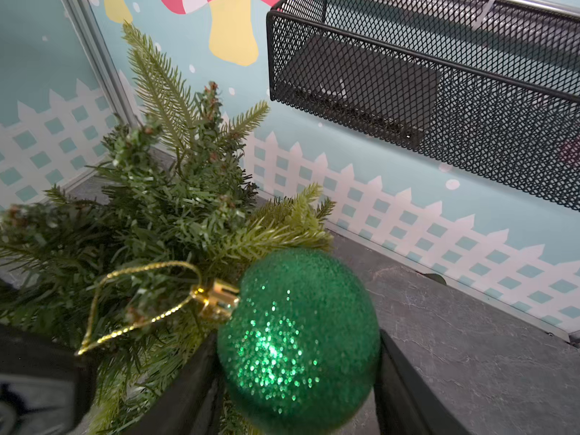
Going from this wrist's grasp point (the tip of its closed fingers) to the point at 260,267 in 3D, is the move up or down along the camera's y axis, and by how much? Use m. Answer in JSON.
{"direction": "up", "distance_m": 0.032}

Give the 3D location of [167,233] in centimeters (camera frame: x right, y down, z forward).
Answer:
(-6.3, 0.7, 12.9)

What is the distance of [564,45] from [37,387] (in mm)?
458

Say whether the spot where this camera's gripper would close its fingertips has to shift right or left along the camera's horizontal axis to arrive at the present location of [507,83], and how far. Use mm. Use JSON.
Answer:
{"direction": "right", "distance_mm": 150}

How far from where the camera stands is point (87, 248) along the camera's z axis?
0.120 m

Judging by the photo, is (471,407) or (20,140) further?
(20,140)

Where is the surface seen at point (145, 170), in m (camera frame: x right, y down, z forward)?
(-0.067, -0.021, 0.115)

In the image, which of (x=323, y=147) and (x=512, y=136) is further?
(x=323, y=147)

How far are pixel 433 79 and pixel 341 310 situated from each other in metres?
0.199

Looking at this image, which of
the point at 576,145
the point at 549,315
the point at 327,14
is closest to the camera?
the point at 576,145

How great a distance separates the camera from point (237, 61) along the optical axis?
456 millimetres

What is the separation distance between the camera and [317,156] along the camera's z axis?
20.36 inches

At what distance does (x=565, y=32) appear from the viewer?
0.779ft

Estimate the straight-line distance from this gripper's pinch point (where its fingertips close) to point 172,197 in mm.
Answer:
96

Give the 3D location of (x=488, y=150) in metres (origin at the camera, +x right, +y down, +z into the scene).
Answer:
(0.179, -0.056, 0.209)

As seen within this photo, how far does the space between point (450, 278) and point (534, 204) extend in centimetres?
23.9

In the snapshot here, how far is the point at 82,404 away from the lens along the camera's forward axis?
0.263 feet

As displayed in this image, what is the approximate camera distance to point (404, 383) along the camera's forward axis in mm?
63

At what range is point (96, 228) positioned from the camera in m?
0.130

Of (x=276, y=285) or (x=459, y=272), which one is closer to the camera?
(x=276, y=285)

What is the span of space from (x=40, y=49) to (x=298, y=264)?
28.67 inches

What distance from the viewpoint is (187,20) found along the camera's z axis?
1.467 ft

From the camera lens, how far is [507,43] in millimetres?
261

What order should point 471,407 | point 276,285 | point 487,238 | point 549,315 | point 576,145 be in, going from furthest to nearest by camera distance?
1. point 549,315
2. point 487,238
3. point 471,407
4. point 576,145
5. point 276,285

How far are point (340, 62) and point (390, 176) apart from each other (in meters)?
0.302

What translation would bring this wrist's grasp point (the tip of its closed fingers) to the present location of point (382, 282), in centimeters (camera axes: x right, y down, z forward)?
(19.5, 8.2, 42.0)

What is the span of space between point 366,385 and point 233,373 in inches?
1.58
